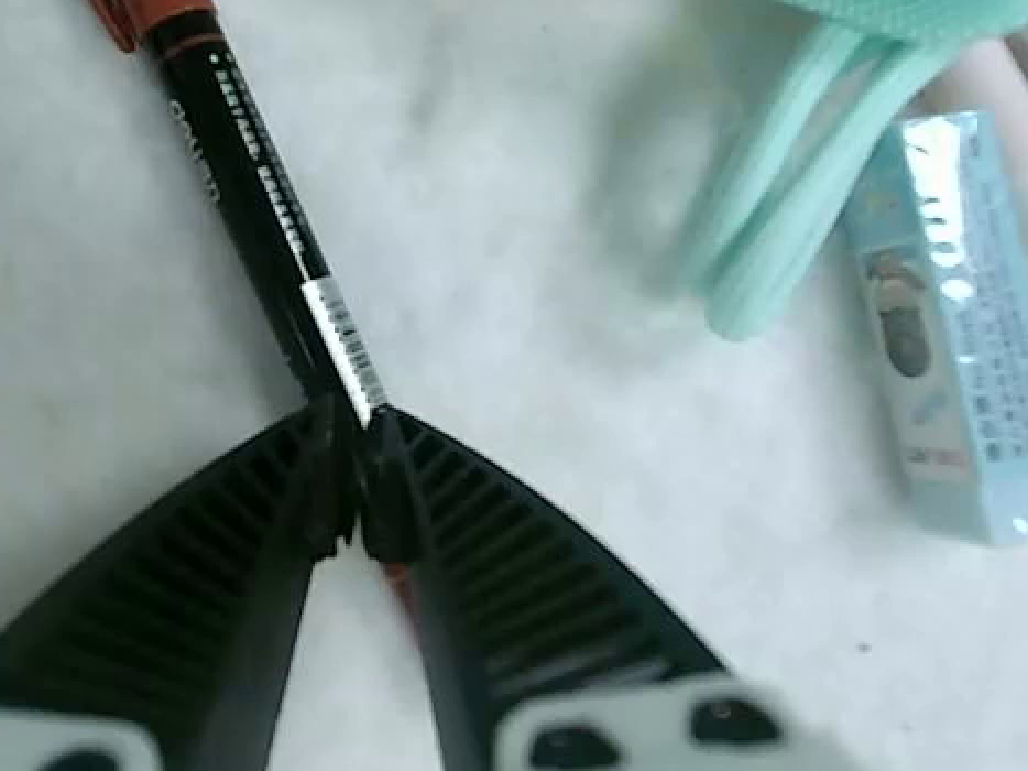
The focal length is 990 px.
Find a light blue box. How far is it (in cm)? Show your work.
Location: (932, 219)
Edges: (907, 122), (1008, 539)
Size in the image = √((1008 − 907)² + (539 − 122)²) = 429 px
Physical size ≈ 5.9 cm
Distance from the camera = focal length × physical size ÷ size in the image = 990 × 5.9 ÷ 429 = 13.6 cm
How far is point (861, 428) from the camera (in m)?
0.147
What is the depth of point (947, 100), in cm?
15.2
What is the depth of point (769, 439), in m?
0.145
